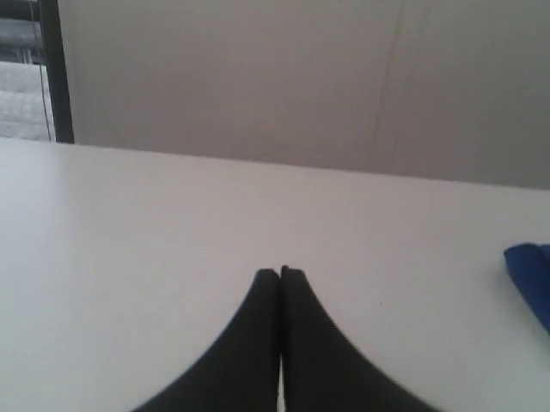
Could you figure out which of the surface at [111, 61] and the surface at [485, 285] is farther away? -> The surface at [111, 61]
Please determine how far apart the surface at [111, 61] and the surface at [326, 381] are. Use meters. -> 0.725 metres
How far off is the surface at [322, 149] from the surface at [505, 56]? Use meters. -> 0.327 metres
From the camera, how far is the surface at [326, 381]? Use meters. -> 0.067 metres
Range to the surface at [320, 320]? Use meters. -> 0.088 metres
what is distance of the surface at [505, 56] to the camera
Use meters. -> 0.689 metres
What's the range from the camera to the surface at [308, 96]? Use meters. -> 0.717 metres
